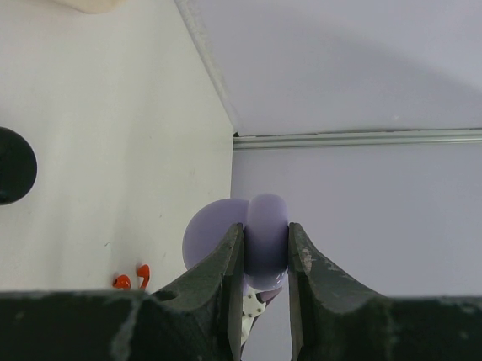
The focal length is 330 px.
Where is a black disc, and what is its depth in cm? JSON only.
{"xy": [16, 159], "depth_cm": 20.7}
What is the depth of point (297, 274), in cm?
8.9
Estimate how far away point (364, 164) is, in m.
0.92
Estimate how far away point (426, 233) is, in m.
0.84
